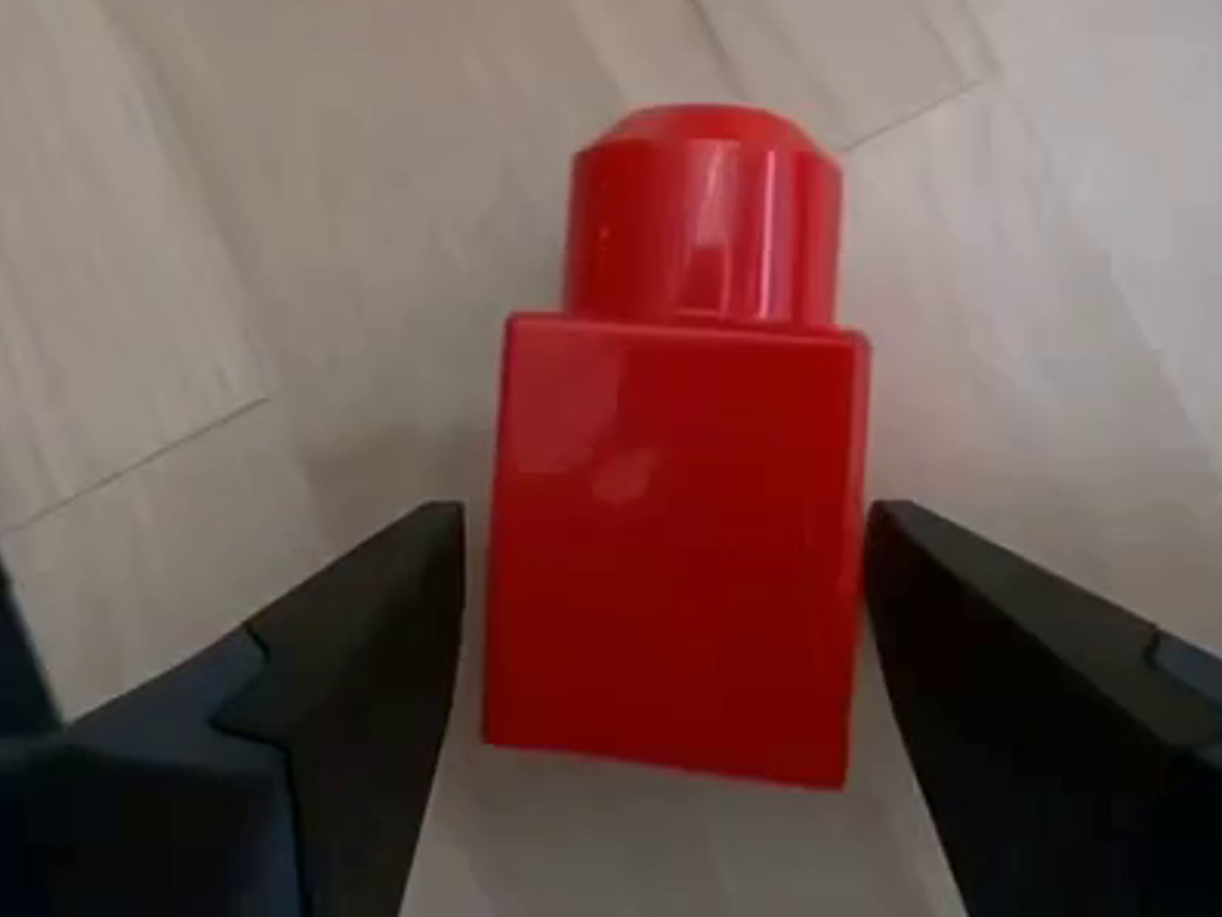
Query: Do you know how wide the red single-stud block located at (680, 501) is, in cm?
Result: about 2.9 cm
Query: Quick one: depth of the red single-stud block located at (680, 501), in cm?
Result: about 7.9 cm
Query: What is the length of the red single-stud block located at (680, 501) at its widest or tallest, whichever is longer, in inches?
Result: about 2.2 in
